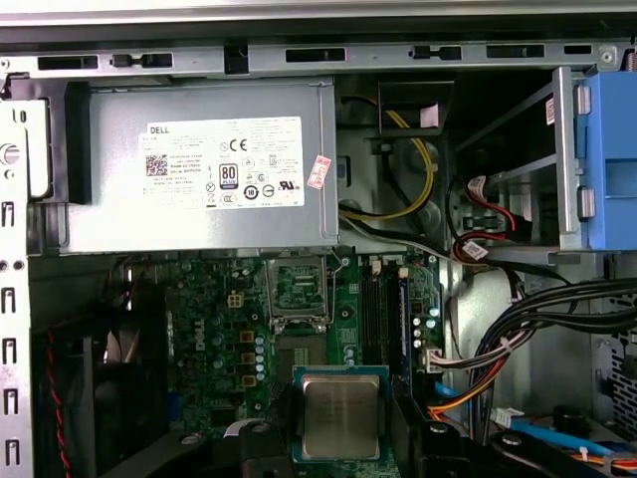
What's the camera's distance to the point at (606, 73)?
A) 5.5 cm
B) 17.8 cm
C) 31.9 cm
D) 9.9 cm

B) 17.8 cm

Need to know the nearer one: the white label @ (200, 169) or the empty socket @ (300, 351).
A) the white label
B) the empty socket

A) the white label

Which is at less depth: the cpu @ (340, 416) or the point at (534, 359)?
A) the point at (534, 359)
B) the cpu @ (340, 416)

B) the cpu @ (340, 416)

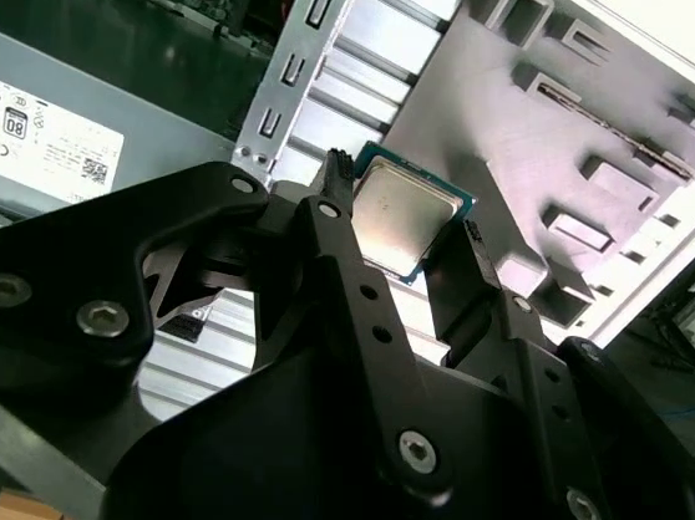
What's the camera's distance to the cpu @ (399, 217)?
A) 34.7 cm
B) 14.5 cm
C) 9.3 cm
D) 22.4 cm

B) 14.5 cm

Need to know the nearer one: the point at (571, 50) or the point at (128, 85).
A) the point at (128, 85)
B) the point at (571, 50)

A) the point at (128, 85)

Which is at less depth: the point at (42, 246) or the point at (461, 18)?
A) the point at (42, 246)
B) the point at (461, 18)

A) the point at (42, 246)

